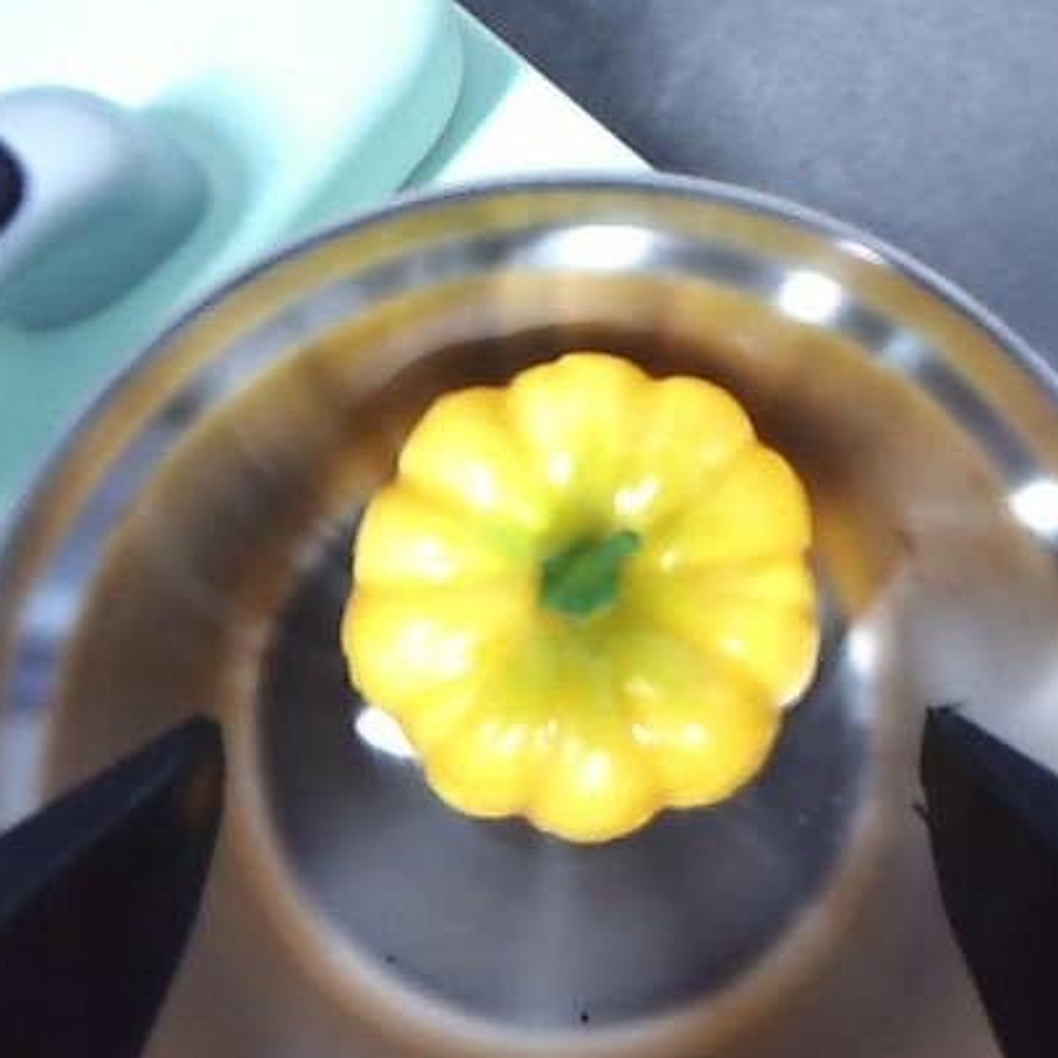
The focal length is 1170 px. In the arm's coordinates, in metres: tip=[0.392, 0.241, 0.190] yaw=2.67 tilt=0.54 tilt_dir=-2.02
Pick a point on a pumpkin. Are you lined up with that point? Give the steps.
Pumpkin: at (581, 594)
Spot straight below the gripper: (576, 726)
Error right in the image ~ 0.000 m
Error up in the image ~ 0.019 m
Image right, in the arm's axes = (cos(yaw), sin(yaw)) = (cos(2.67), sin(2.67)) = (-0.891, 0.454)
Image up, in the arm's axes = (-sin(yaw), cos(yaw)) = (-0.454, -0.891)
Move = error right * image right + error up * image up = 0.000 * (-0.891, 0.454) + 0.019 * (-0.454, -0.891) = (-0.009, -0.017) m
New position = tip + move = (0.392, 0.241) + (-0.009, -0.017) = (0.383, 0.224) m
Distance to move = sqrt((-0.009)**2 + (-0.017)**2) = 0.019 m
Lined up (within 0.02 m)? 0.019 < 0.02, so yes
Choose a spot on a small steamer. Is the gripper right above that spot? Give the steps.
Small steamer: at (1020, 526)
Spot straight below the gripper: (576, 726)
Error right in the image ~ 0.056 m
Error up in the image ~ 0.027 m
Image right, in the arm's axes = (cos(yaw), sin(yaw)) = (cos(2.67), sin(2.67)) = (-0.891, 0.454)
Image up, in the arm's axes = (-sin(yaw), cos(yaw)) = (-0.454, -0.891)
Move = error right * image right + error up * image up = 0.056 * (-0.891, 0.454) + 0.027 * (-0.454, -0.891) = (-0.062, 0.001) m
New position = tip + move = (0.392, 0.241) + (-0.062, 0.001) = (0.330, 0.242) m
Distance to move = sqrt((-0.062)**2 + 0.001**2) = 0.062 m
Lined up (within 0.02 m)? 0.062 >= 0.02, so no
